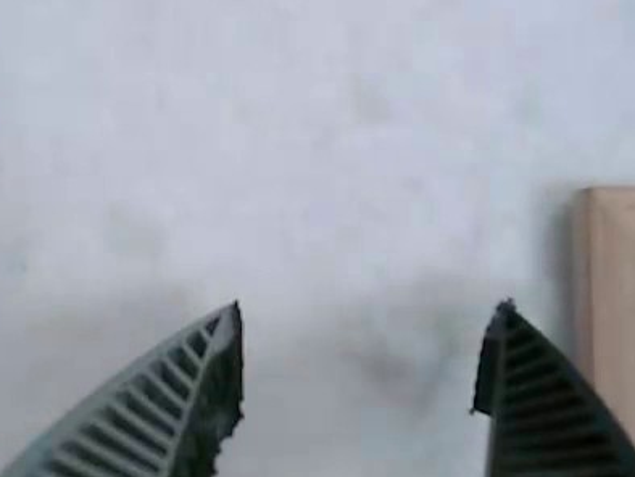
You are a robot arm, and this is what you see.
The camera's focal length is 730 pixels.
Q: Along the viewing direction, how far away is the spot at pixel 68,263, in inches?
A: approx. 5.7in
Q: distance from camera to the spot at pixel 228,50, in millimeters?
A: approx. 145mm
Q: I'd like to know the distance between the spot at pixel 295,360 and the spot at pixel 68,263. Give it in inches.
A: approx. 1.9in
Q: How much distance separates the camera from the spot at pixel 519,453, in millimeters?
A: approx. 95mm
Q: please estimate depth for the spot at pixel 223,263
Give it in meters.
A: approx. 0.142m
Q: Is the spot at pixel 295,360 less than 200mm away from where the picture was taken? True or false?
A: true
